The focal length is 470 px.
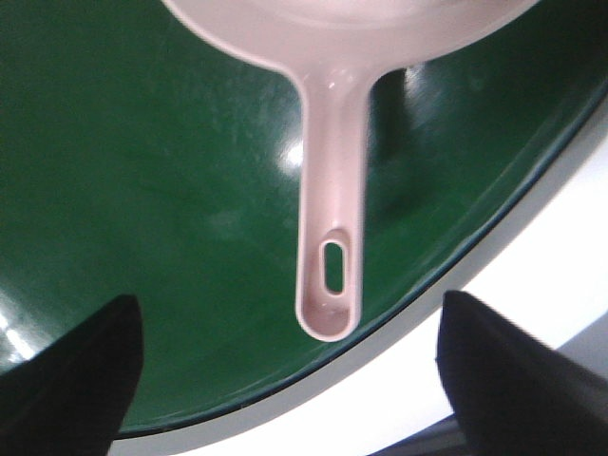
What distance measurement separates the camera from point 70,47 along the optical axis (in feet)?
1.049

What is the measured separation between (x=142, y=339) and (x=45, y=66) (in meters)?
0.291

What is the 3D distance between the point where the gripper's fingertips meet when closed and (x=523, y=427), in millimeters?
56

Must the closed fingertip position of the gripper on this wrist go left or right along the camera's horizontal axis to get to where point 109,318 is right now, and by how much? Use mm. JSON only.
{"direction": "left", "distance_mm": 39}

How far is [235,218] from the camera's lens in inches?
13.07

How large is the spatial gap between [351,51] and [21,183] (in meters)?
0.306

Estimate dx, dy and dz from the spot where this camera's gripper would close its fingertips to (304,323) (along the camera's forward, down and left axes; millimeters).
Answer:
(98, 24, -6)

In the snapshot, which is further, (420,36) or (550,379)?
(420,36)

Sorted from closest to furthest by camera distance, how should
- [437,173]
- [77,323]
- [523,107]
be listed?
[523,107], [437,173], [77,323]

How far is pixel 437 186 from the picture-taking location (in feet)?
0.894

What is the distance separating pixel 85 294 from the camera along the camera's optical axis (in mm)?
423

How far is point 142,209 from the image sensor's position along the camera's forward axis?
358 mm

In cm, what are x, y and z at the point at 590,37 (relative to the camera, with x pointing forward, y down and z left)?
(21.8, -7.8, -13.8)

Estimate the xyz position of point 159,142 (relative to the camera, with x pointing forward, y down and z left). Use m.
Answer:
(0.327, -0.045, 0.092)

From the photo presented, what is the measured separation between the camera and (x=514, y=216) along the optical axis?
246 millimetres

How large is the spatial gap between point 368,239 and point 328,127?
0.111 m

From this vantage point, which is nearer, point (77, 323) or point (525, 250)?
point (525, 250)

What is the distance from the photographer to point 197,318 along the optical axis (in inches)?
15.27

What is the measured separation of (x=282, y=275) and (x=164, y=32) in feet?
0.588

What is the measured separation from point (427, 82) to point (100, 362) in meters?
0.216

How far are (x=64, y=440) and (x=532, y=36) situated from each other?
0.802ft

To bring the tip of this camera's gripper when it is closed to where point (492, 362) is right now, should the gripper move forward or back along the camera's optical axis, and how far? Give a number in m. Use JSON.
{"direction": "back", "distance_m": 0.028}

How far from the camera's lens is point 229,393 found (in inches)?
16.20

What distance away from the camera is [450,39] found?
7.40 inches

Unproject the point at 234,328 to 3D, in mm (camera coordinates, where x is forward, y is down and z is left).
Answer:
(378, 97, 46)

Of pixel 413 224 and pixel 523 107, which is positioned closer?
pixel 523 107

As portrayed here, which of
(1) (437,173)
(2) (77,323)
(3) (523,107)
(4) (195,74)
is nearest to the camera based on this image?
(3) (523,107)
